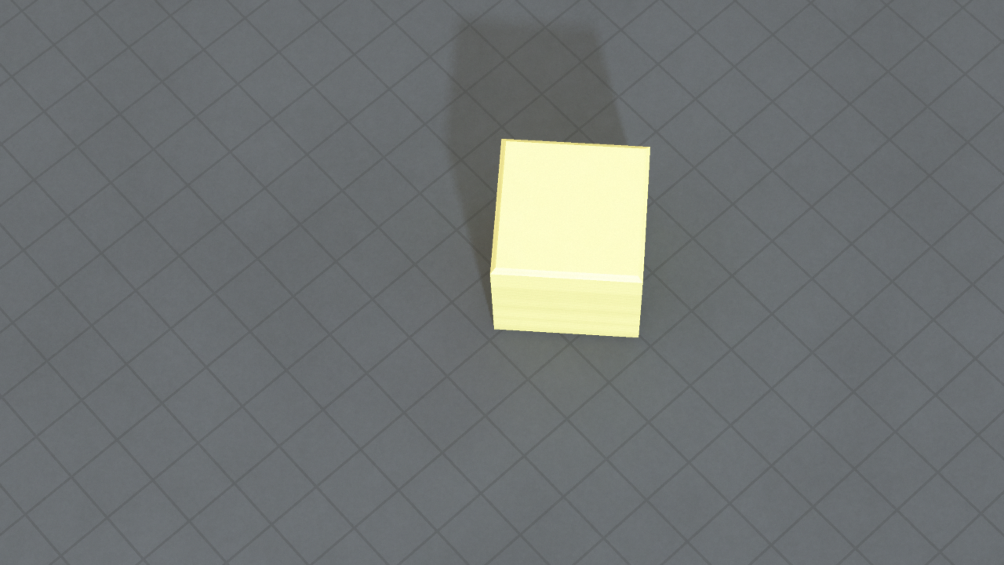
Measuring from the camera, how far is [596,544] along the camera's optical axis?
0.41 metres

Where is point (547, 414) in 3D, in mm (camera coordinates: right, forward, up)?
(9, 423, -25)

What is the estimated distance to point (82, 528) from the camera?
16.38 inches

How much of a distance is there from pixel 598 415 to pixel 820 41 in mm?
91

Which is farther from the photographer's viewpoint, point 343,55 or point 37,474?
point 343,55

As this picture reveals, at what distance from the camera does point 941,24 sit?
45.4 cm

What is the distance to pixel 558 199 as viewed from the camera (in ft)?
1.35

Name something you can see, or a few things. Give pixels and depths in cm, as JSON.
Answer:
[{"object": "cube", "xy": [569, 238], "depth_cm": 40.7}]

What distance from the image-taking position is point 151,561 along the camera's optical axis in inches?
16.27

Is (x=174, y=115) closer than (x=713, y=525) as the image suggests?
No

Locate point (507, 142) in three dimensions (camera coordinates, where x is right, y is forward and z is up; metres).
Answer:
(0.001, 0.415, 0.026)

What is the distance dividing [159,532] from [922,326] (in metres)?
0.15

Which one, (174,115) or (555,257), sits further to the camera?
(174,115)

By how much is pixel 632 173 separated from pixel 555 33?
2.14 inches

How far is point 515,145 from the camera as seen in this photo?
0.41 m

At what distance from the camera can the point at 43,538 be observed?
0.41 metres

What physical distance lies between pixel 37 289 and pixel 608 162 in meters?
0.11

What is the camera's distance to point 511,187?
0.41 meters
